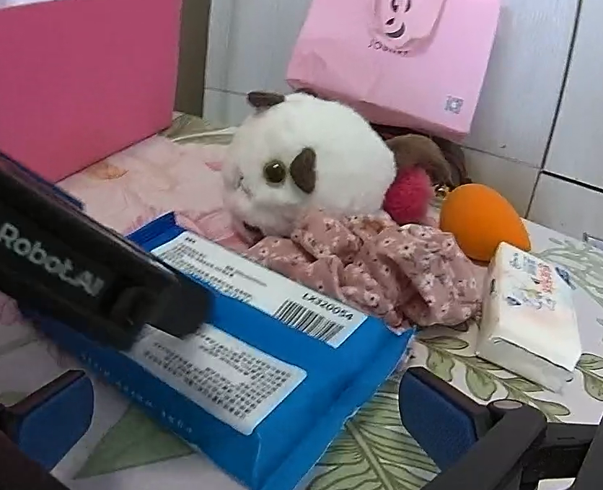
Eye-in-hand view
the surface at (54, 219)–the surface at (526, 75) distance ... 959 mm
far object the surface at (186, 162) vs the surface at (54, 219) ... The surface at (186, 162)
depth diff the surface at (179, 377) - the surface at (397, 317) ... -48 mm
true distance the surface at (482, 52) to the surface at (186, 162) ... 613 mm
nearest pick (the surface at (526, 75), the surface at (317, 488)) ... The surface at (317, 488)
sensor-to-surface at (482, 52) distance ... 773 mm
